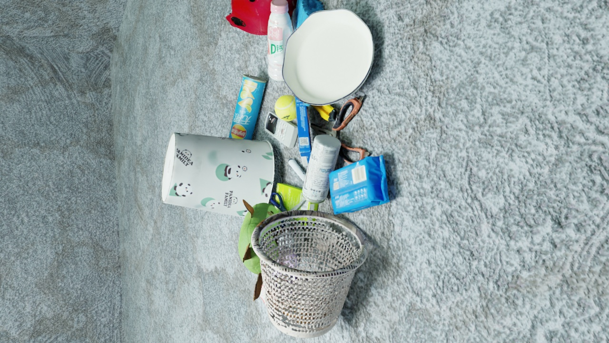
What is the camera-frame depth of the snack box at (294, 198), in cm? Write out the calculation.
Opposite edges: (278, 193), (319, 204)
Real size across the line of sight ~ 10.3 cm
Size in pixels = sqrt((319 - 278)**2 + (204 - 193)**2) = 42 px
Focal length ~ 440 px
Distance = focal length * real size / size in pixels = 440 * 10.3 / 42 = 107.9 cm
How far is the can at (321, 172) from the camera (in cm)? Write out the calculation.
Opposite edges: (329, 135), (311, 202)
Real size across the line of sight ~ 15.1 cm
Size in pixels = sqrt((329 - 311)**2 + (202 - 135)**2) = 69 px
Distance = focal length * real size / size in pixels = 440 * 15.1 / 69 = 96.3 cm
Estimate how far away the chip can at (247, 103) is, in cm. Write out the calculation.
Opposite edges: (255, 77), (240, 139)
Real size across the line of sight ~ 18.5 cm
Size in pixels = sqrt((255 - 240)**2 + (139 - 77)**2) = 64 px
Distance = focal length * real size / size in pixels = 440 * 18.5 / 64 = 127.2 cm
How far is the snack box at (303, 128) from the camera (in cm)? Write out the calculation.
Opposite edges: (302, 101), (305, 168)
Real size across the line of sight ~ 15.3 cm
Size in pixels = sqrt((305 - 302)**2 + (168 - 101)**2) = 67 px
Distance = focal length * real size / size in pixels = 440 * 15.3 / 67 = 100.5 cm
